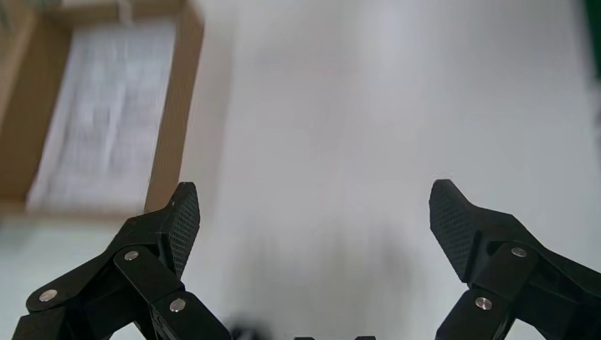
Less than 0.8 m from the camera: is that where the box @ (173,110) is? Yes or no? Yes
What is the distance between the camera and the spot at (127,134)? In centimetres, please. 37.6 cm
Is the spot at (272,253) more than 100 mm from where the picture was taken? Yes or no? Yes
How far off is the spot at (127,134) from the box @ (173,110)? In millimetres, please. 66 mm
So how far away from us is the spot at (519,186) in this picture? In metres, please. 0.305 m
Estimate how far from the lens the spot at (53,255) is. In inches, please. 13.9 in
